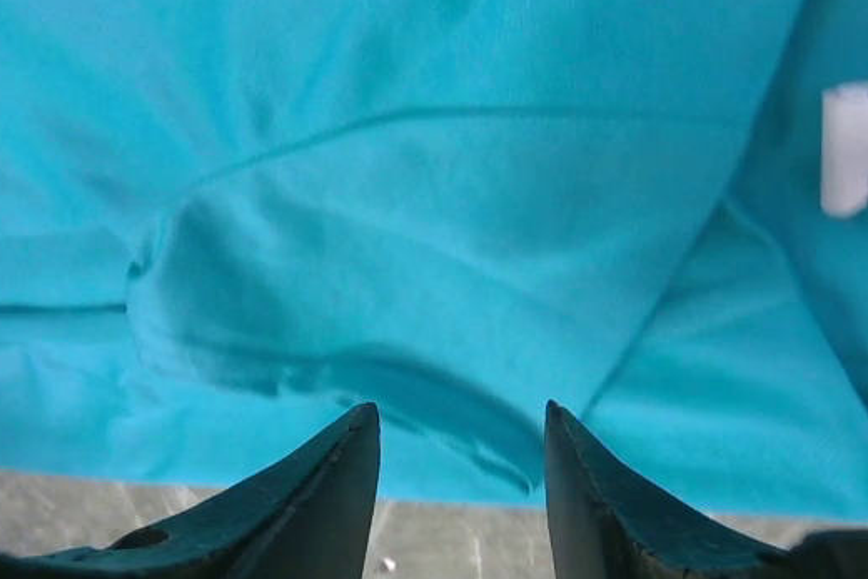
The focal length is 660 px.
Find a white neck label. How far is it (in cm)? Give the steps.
Pixel: (853, 146)
Edge pixels: (858, 82), (858, 212)
Size in pixels = 212 − 82 = 130 px
True size ≈ 3.0 cm
Depth = focal length × true size / size in pixels = 660 × 3.0 / 130 = 15.2 cm
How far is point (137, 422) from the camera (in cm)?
31.1
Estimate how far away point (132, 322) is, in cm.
20.6
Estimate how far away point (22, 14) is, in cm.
20.3
